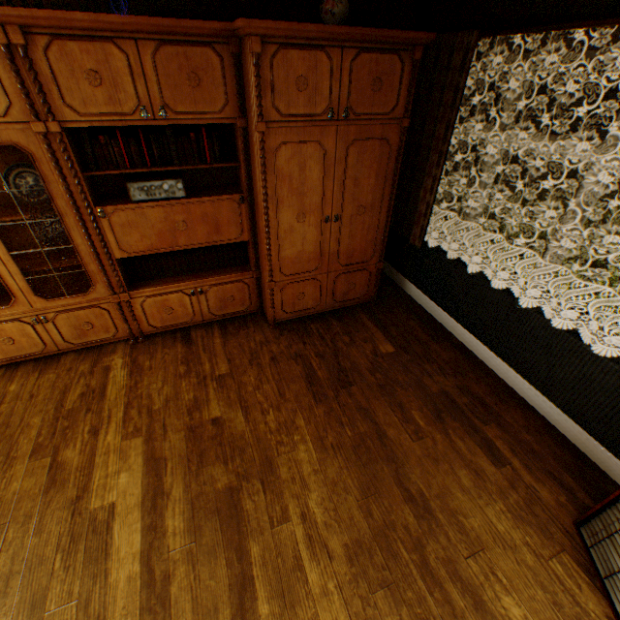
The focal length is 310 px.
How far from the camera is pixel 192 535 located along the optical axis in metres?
1.96

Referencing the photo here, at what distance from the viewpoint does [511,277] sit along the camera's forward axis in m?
2.90

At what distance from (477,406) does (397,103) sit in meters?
2.71

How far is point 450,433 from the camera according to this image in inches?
101

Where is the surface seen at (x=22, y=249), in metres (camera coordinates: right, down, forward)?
(-2.57, -0.54, 2.78)

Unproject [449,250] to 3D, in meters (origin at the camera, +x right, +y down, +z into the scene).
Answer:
(1.56, -0.67, 3.47)

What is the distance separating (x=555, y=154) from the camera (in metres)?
2.30

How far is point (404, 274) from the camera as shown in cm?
417

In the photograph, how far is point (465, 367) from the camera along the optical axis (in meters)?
3.13

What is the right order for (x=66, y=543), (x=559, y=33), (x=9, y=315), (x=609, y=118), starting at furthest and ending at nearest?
(x=609, y=118)
(x=9, y=315)
(x=559, y=33)
(x=66, y=543)

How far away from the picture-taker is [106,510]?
2.06 m

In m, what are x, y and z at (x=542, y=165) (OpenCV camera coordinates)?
(9.42, -5.86, 12.54)

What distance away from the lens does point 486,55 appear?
263 cm

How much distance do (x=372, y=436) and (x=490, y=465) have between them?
891 millimetres

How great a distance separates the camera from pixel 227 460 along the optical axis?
234 cm

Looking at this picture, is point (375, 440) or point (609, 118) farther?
point (609, 118)

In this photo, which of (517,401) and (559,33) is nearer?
(559,33)

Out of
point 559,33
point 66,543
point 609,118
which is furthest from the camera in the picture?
point 609,118

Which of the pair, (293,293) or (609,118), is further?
(609,118)

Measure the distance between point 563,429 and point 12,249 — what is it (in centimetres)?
498

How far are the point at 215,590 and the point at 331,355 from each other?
2004 mm

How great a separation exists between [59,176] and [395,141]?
2739 mm

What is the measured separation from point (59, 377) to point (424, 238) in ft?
13.5
